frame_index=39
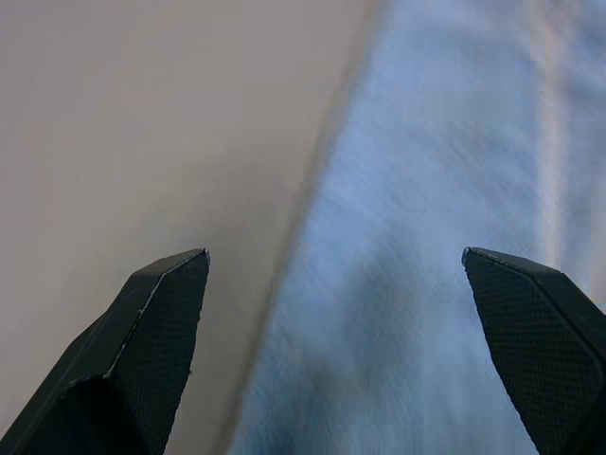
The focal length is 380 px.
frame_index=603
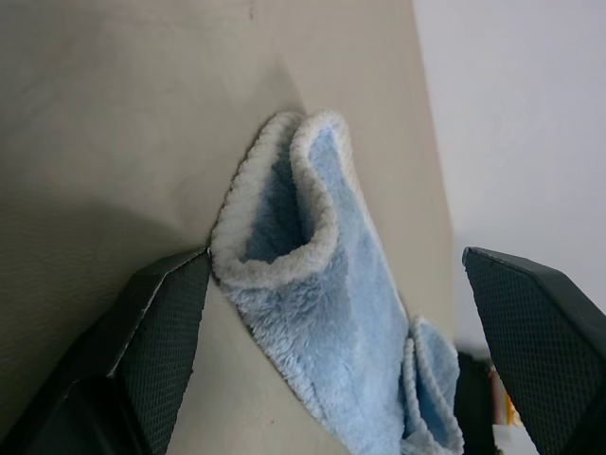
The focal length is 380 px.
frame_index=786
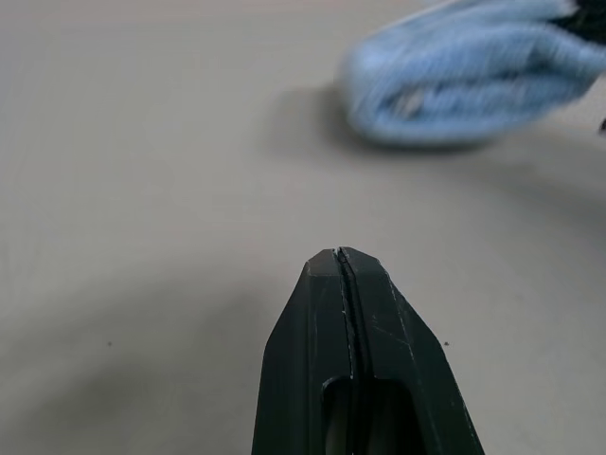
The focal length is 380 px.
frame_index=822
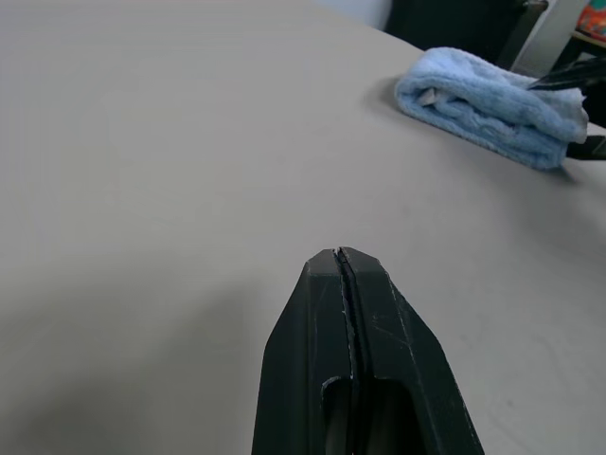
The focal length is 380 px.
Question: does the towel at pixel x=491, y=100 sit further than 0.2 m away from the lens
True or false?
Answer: true

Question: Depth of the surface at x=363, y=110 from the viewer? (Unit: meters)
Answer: 0.360 m

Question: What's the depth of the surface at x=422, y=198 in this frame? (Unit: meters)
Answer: 0.254 m

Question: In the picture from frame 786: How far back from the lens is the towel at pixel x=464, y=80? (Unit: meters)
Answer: 0.193 m

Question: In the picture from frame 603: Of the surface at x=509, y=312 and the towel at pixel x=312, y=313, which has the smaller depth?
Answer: the surface at x=509, y=312

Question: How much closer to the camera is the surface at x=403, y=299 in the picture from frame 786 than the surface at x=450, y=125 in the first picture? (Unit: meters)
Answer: 0.105 m

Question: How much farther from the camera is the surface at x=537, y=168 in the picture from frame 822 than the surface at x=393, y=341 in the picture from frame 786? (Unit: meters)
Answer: 0.281 m

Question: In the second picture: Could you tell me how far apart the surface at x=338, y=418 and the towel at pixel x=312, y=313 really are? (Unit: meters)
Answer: 0.070 m

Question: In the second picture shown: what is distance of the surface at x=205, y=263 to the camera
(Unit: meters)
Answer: 0.093 m

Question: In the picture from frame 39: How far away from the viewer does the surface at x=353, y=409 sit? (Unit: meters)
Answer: 0.140 m

